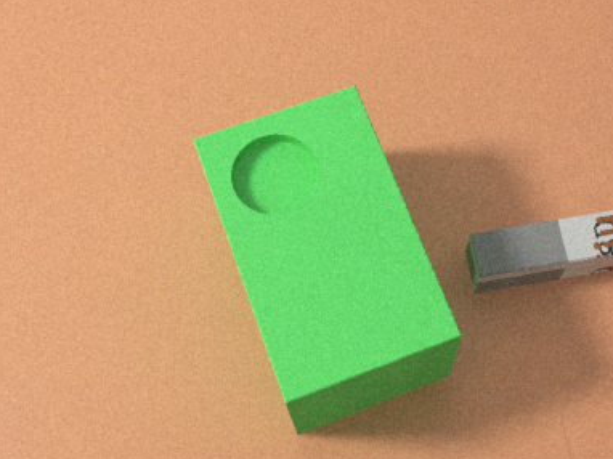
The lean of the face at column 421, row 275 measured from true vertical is 90 degrees.
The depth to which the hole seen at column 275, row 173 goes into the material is 6 millimetres.
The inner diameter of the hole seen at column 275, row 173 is 32 millimetres.
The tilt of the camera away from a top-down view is 21 degrees.
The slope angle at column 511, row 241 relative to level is 0 degrees.
